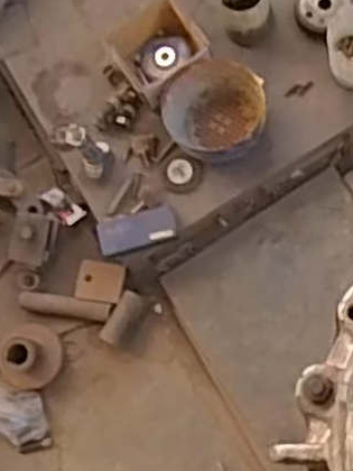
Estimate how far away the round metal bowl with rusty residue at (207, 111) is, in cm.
139.0
